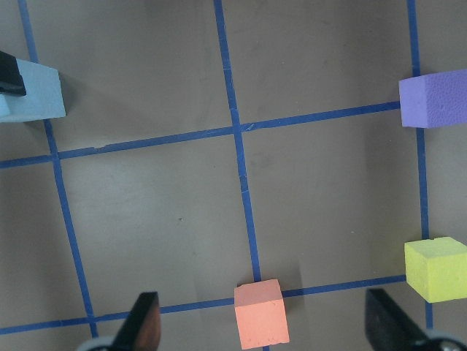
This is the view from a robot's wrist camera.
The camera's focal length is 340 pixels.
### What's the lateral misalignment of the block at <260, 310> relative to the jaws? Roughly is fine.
Right 2 centimeters.

